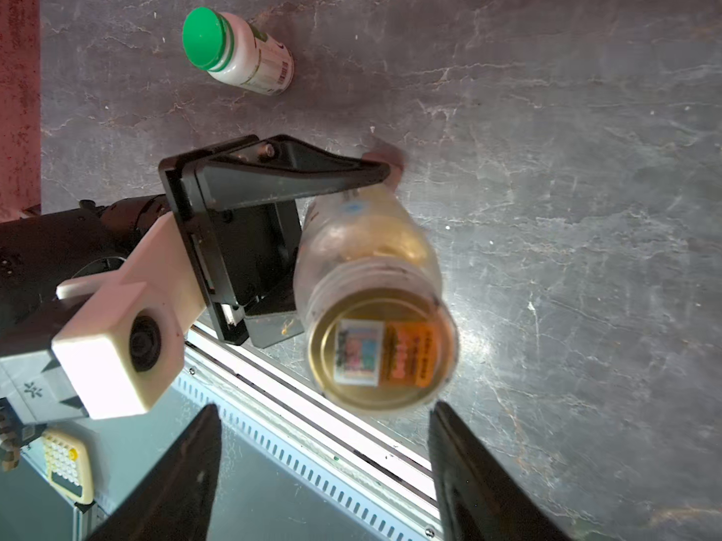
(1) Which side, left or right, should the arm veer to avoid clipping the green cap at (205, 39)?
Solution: right
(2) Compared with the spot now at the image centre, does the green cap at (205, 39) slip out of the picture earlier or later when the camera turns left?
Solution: later
